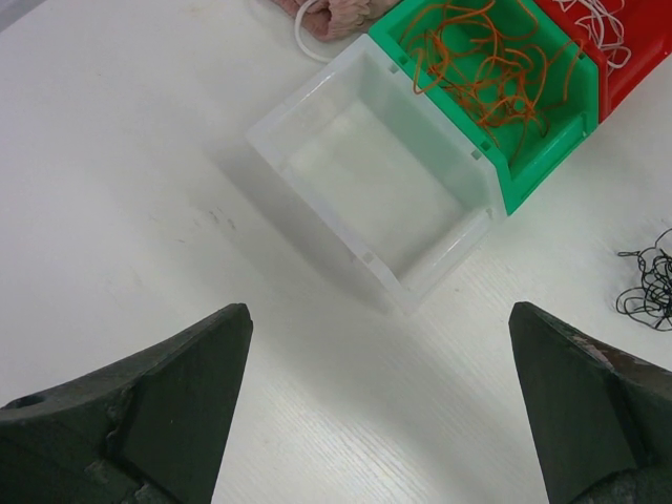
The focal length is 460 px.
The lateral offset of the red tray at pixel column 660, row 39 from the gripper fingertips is 254 millimetres to the right.
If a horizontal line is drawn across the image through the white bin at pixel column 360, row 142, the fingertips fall below it.
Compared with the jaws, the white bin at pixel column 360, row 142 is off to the left.
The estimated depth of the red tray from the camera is 407 millimetres.
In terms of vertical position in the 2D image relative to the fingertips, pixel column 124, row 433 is further down.
